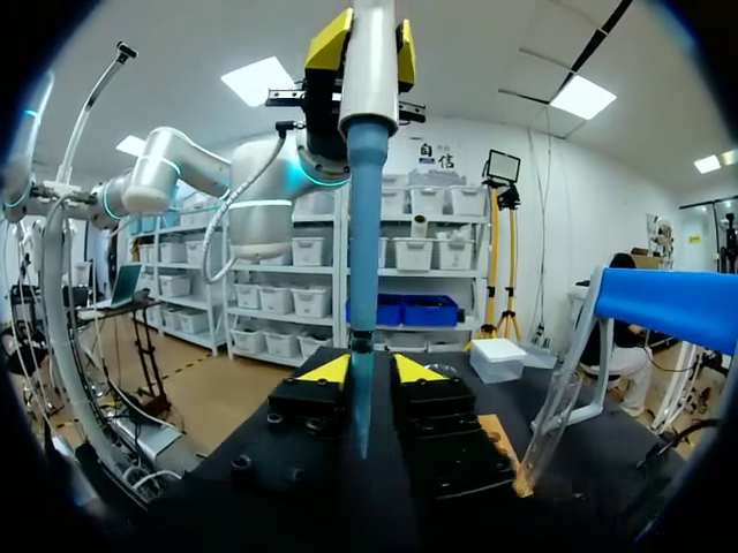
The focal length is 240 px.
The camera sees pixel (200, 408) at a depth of 1155 mm.
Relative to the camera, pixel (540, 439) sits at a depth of 103 mm.
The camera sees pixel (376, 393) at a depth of 446 mm.
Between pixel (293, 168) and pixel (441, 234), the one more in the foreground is pixel (293, 168).
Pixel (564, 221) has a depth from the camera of 2085 mm.
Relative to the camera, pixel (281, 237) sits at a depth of 332 mm.
